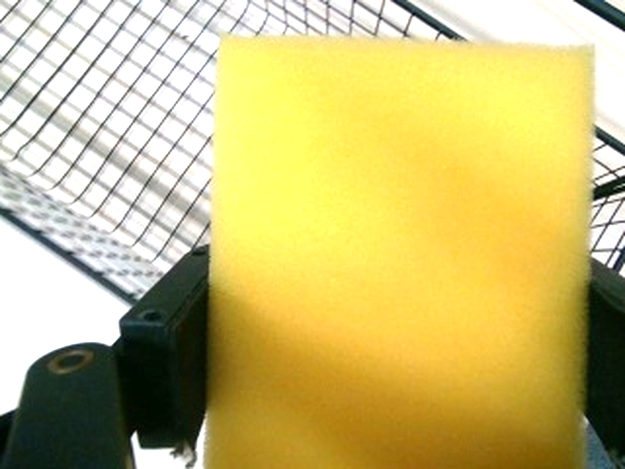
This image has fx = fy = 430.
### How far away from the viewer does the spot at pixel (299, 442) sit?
about 2.9in

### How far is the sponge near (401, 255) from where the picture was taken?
about 2.8in

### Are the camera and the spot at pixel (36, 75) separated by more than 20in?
no

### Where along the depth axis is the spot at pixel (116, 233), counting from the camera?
about 9.1in

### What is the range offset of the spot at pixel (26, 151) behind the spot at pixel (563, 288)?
about 6.6in

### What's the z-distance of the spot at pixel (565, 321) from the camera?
about 2.8in

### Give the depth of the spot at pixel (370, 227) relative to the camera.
about 2.8in

